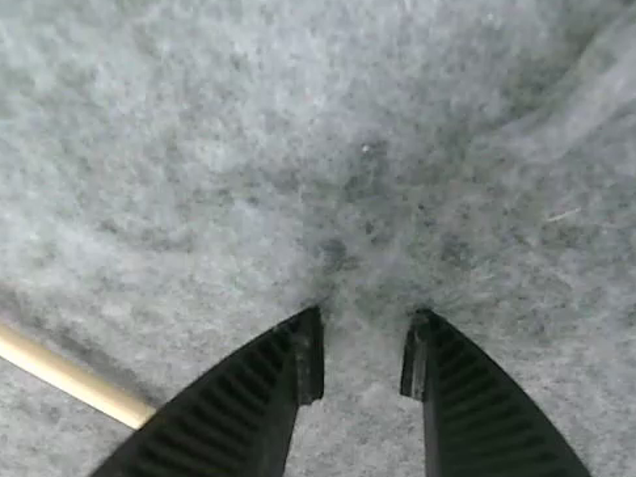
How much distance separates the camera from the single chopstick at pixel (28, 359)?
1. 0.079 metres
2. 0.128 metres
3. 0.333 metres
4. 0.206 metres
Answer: 2
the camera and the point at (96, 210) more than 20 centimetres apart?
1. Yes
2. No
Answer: 2
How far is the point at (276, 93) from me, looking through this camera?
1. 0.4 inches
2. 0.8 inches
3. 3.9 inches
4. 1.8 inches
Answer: 3
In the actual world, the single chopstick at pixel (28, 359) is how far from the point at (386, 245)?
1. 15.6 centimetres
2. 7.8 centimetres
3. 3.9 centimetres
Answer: 2
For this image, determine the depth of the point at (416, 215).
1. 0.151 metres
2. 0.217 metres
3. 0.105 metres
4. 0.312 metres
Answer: 3
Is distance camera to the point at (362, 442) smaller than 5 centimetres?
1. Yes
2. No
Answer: 2
